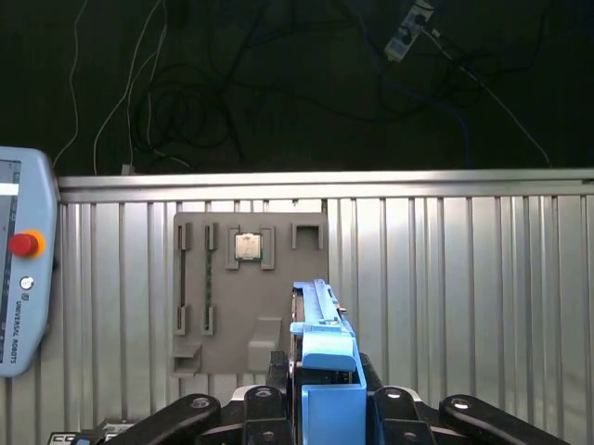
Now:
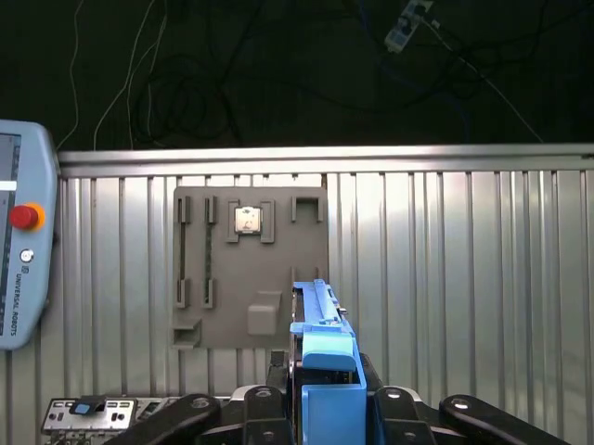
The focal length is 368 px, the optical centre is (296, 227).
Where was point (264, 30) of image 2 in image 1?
[263, 39]
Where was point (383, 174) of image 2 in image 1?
[384, 199]
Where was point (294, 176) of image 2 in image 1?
[294, 202]
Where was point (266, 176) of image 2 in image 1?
[267, 202]
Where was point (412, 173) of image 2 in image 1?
[413, 199]
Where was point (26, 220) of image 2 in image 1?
[26, 247]
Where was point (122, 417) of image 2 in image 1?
out of view
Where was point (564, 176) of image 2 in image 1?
[565, 201]
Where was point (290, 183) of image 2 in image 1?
[291, 209]
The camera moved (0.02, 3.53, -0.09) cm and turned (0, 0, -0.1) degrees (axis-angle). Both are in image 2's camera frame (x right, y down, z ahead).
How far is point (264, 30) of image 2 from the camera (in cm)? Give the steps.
Match in image 1: (263, 39)
Lens distortion: small
With the camera's turn undone = (263, 39) rotated by (0, 0, 0.1) degrees = (263, 39)
Disparity in y = 39 - 30 = 9 px, too small to triangulate
Depth by eye ≈ 133.6 cm
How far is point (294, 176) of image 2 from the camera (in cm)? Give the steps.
Match in image 1: (294, 202)
Lens distortion: small
With the camera's turn undone = (294, 202) rotated by (0, 0, 0.1) degrees = (294, 202)
Disparity in y = 202 - 176 = 26 px
Pixels from centre = 202 - 227 = -25 px
Depth = (focal length × move down - pixels from centre × move ahead) / disparity = (368 × 3.53 - (-25) × (-0.09)) / 26 = (1299.04 - 2.25) / 26 = 1296.79 / 26 = 49.9 cm
